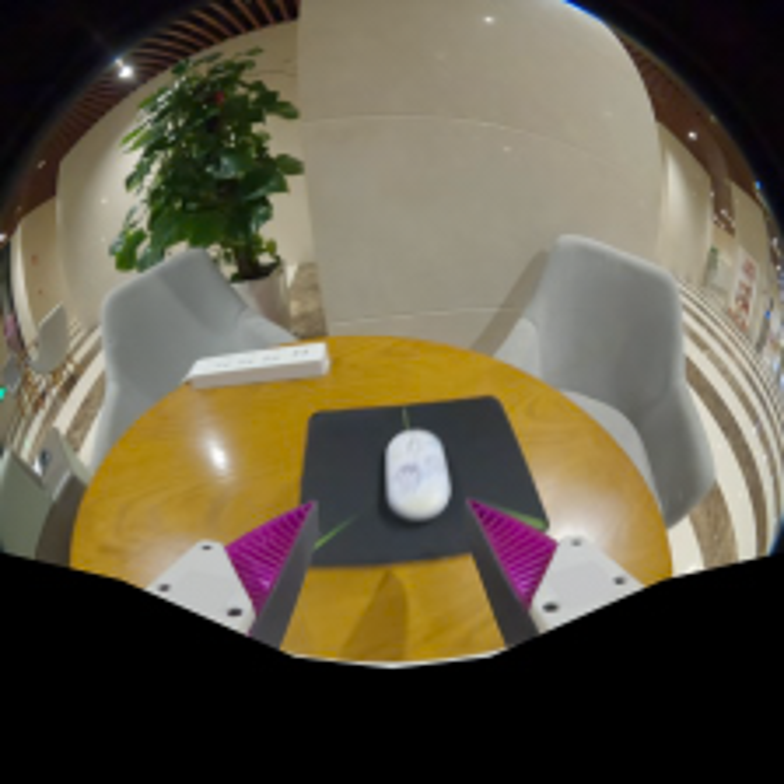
Pick the farther one: the leafy plant or the white mouse.
1: the white mouse
2: the leafy plant
Answer: 2
What's the length of the vector from the leafy plant at 201,176 to the white mouse at 418,470?
1: 140.6 centimeters
2: 69.4 centimeters
Answer: 1
Find the true width of the white mouse.
1: 5.7 centimeters
2: 8.1 centimeters
Answer: 1
